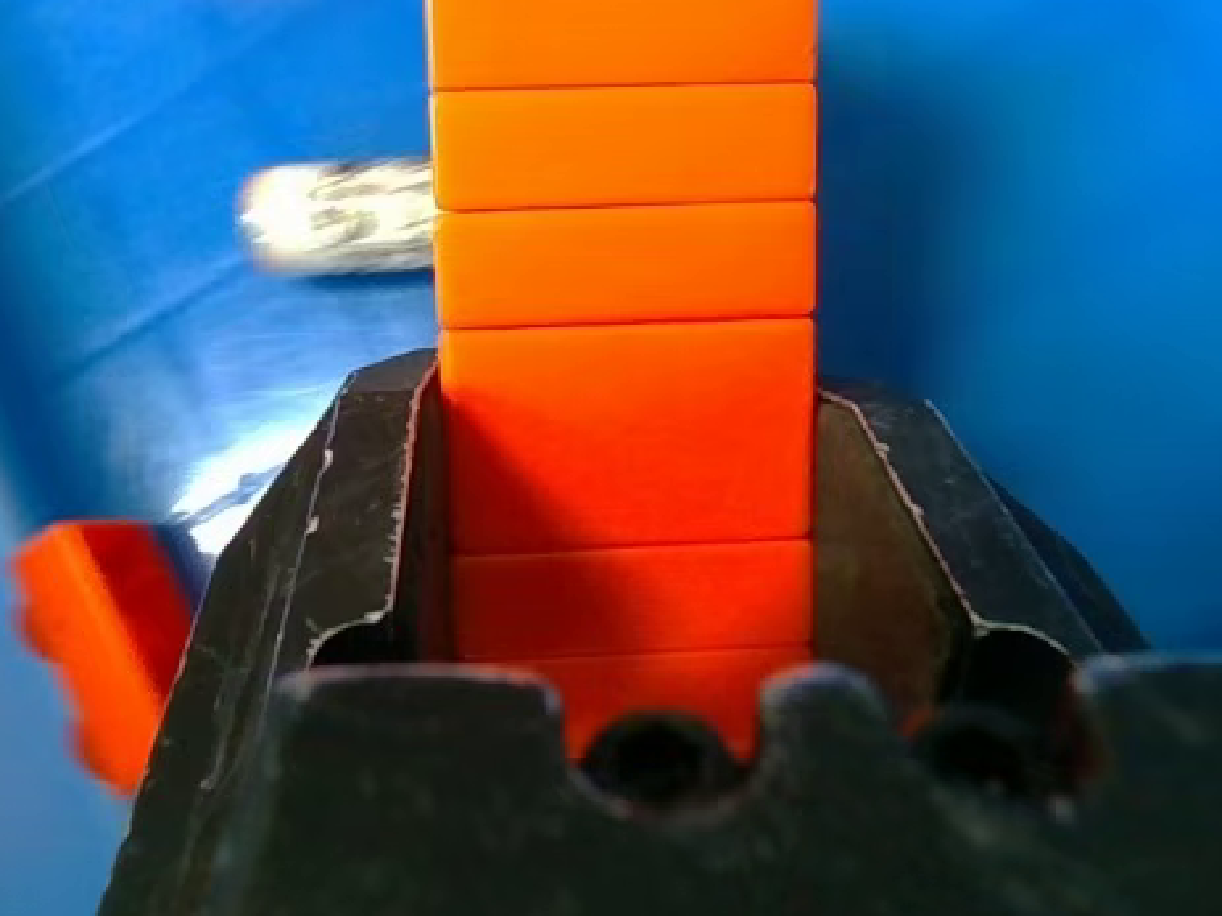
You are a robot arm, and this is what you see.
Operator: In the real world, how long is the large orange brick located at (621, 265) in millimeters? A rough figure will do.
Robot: About 32 mm.
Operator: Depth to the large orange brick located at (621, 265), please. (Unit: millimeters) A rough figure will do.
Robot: About 89 mm.
